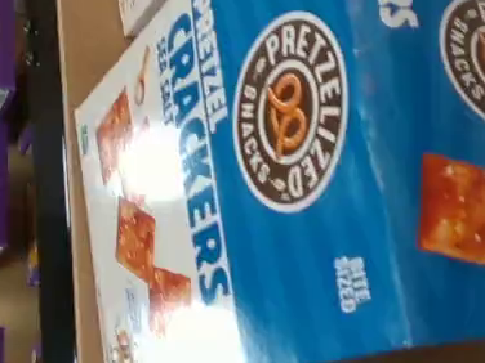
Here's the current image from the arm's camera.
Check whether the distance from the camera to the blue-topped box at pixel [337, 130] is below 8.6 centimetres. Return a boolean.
False
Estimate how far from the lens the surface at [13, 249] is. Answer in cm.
102.5 centimetres
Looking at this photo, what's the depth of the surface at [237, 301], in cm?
24.4 centimetres
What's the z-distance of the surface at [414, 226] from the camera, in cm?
18.1 centimetres
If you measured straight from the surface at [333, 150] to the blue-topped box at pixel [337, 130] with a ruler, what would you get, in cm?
0.5 centimetres
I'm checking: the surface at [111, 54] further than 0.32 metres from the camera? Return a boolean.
True
